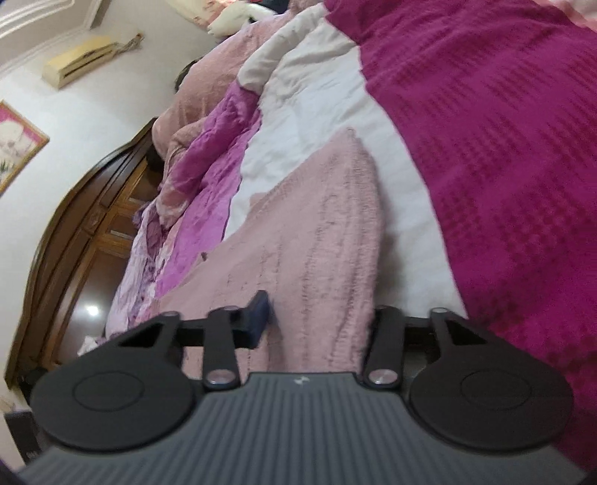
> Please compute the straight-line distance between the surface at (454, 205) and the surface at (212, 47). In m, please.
2.917
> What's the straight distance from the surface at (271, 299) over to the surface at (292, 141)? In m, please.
0.247
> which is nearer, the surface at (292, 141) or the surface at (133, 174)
surface at (292, 141)
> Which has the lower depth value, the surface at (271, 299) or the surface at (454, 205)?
surface at (454, 205)
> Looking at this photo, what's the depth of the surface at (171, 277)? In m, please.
0.559
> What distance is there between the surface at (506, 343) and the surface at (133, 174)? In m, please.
1.959
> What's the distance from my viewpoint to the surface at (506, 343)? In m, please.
0.059
